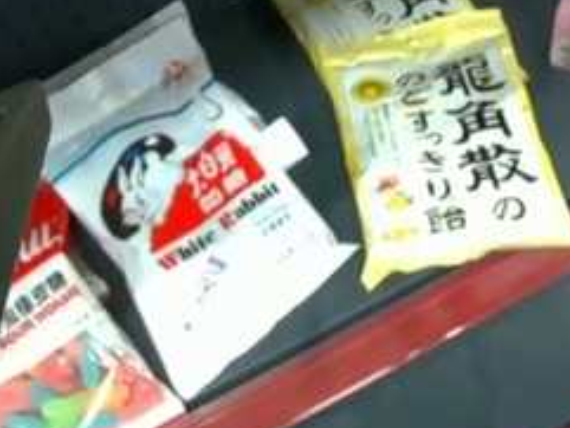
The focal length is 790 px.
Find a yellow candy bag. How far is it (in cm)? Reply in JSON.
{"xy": [445, 154], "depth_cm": 50.4}
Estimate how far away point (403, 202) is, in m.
0.490
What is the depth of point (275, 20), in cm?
62.0
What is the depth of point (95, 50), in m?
0.608
